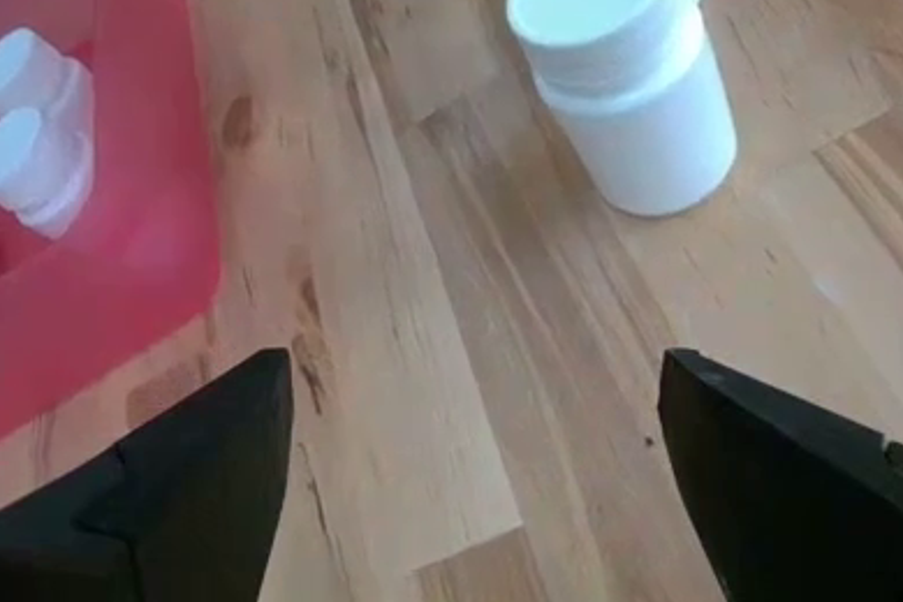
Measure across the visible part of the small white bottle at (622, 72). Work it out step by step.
Actual size ≈ 3.7 cm
Endpoints: (552, 107), (706, 31)
Apparent size = sqrt((706 - 552)^2 + (107 - 31)^2) = 172 px
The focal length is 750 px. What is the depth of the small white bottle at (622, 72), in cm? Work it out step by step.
Depth = focal length * actual size / apparent size = 750 * 3.7 / 172 = 16.1 cm
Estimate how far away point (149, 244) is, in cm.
25.1
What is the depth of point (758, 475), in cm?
8.2
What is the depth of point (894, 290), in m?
0.169
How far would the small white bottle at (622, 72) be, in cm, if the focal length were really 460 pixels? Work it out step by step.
Depth = focal length * actual size / apparent size = 460 * 3.7 / 172 = 9.9 cm
